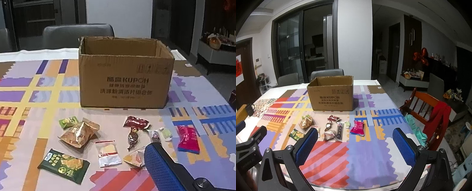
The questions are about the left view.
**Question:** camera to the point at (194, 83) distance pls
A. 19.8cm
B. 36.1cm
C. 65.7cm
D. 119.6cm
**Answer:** C.

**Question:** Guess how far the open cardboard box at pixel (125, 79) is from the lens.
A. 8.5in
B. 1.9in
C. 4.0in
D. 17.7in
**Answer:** D.

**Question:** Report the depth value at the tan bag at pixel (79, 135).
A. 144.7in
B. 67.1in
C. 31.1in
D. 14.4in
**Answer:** D.

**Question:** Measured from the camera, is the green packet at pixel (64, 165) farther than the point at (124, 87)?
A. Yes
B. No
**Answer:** B.

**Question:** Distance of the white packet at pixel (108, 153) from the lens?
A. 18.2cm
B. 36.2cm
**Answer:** B.

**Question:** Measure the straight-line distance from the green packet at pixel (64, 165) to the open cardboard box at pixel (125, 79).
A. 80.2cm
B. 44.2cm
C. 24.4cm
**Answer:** C.

